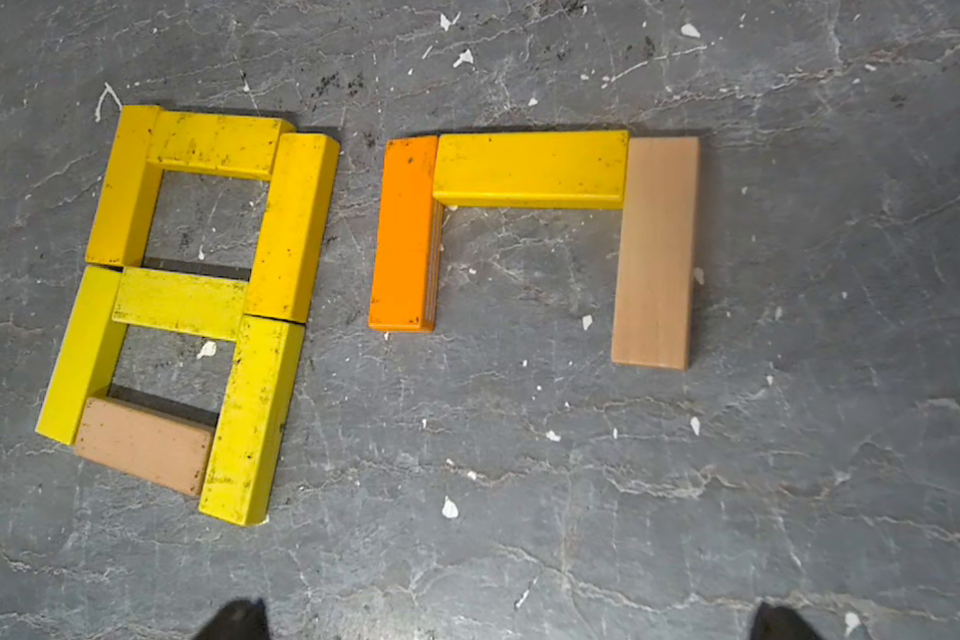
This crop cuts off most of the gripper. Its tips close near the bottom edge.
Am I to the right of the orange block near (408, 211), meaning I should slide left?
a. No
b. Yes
b.
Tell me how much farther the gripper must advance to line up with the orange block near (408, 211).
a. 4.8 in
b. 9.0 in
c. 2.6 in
b.
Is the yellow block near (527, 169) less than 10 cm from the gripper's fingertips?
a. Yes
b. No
b.
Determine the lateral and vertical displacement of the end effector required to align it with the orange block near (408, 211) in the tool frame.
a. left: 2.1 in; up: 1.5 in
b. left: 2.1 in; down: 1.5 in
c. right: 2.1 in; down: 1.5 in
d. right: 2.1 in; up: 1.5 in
b.
